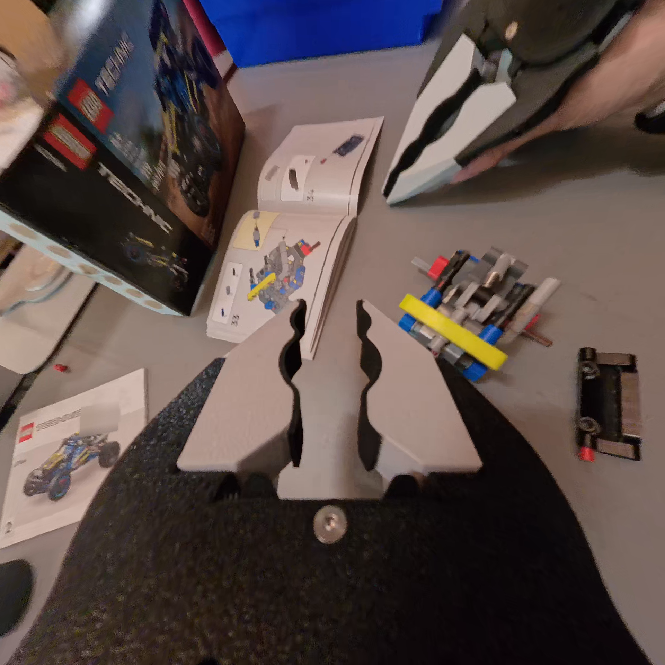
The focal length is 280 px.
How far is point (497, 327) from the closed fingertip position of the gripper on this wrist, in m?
0.080

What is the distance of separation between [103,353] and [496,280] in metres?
0.335

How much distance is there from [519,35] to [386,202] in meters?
0.116

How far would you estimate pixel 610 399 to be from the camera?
15.5 cm

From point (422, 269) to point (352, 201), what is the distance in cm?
9.7

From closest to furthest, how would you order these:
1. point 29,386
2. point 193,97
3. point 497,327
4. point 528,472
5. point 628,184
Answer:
point 528,472 → point 497,327 → point 628,184 → point 193,97 → point 29,386

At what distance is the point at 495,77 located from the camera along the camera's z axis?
190mm

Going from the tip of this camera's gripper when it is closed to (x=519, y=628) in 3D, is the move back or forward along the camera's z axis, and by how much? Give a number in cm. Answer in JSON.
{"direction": "back", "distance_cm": 11.3}

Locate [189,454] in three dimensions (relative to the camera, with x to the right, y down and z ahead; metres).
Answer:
(-0.033, 0.029, 0.065)

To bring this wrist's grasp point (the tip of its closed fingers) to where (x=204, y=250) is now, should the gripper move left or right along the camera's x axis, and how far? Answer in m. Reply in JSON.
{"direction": "left", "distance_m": 0.122}

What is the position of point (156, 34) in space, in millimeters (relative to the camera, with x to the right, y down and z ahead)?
(-137, -231, 217)

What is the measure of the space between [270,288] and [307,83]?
0.980ft

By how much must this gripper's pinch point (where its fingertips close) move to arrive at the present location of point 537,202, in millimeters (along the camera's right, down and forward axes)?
(157, -85, 61)

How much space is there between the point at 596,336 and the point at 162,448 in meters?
0.229

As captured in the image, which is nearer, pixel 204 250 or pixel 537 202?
pixel 537 202

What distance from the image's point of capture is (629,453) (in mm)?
142

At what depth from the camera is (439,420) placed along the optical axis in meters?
0.074

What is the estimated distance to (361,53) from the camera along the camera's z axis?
0.343 metres

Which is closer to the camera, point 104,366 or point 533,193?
point 533,193

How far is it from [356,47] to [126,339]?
0.427 metres

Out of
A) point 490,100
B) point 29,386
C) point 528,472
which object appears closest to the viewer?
point 528,472

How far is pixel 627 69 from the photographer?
5.91 inches

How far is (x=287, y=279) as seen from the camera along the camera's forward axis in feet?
0.752

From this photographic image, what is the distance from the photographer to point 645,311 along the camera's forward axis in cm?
16.9

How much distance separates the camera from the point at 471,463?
6.4 cm

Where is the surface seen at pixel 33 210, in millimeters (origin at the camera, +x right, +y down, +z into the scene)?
(-159, -65, 148)
